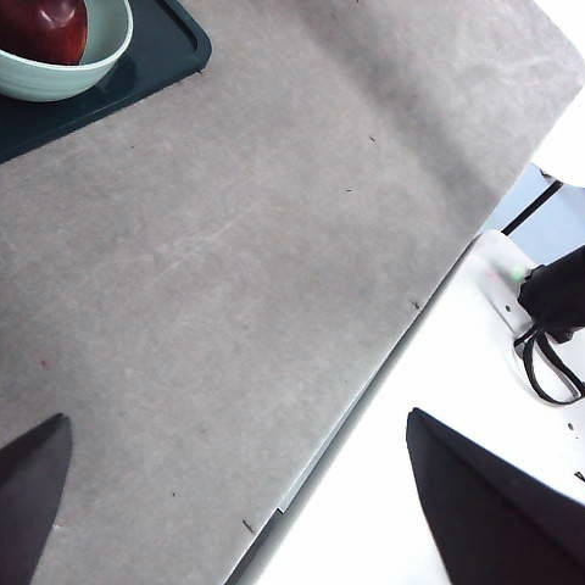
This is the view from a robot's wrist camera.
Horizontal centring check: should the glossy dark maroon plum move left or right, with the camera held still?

Right.

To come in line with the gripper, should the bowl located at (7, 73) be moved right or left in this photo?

Right.

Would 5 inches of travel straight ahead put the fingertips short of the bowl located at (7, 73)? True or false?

True.

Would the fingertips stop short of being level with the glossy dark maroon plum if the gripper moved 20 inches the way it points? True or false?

False.

